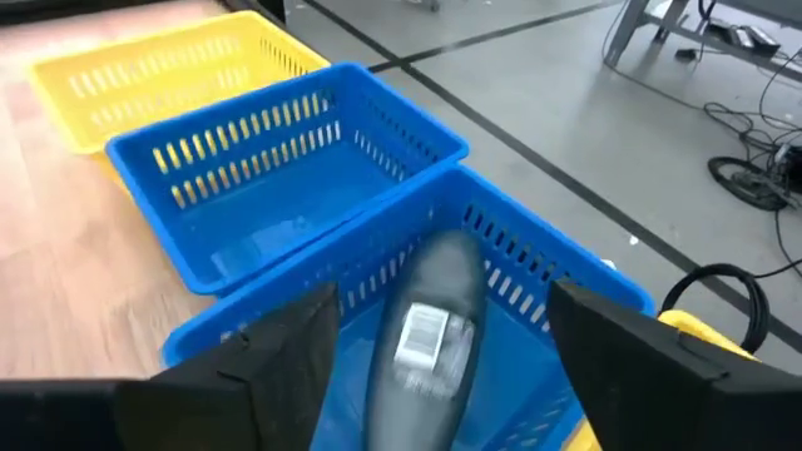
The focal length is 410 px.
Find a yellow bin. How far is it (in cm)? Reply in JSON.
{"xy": [113, 88], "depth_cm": 27.3}
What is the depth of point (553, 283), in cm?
10.4
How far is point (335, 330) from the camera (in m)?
0.100
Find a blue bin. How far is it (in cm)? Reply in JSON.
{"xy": [252, 173], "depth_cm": 25.8}
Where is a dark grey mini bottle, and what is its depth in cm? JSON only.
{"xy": [432, 321], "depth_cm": 16.8}
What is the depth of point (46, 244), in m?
0.227
